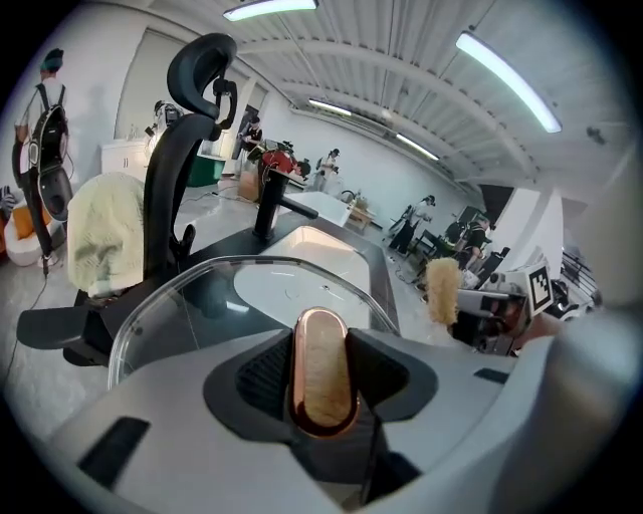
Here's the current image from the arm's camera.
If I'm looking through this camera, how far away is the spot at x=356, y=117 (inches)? 120.2 inches
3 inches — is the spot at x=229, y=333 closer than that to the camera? nope
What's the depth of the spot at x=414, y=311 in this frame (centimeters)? 183.3 centimeters
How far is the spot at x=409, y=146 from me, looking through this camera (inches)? 127.3 inches
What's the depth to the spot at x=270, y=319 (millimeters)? 226 millimeters
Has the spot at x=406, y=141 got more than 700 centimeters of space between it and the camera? nope
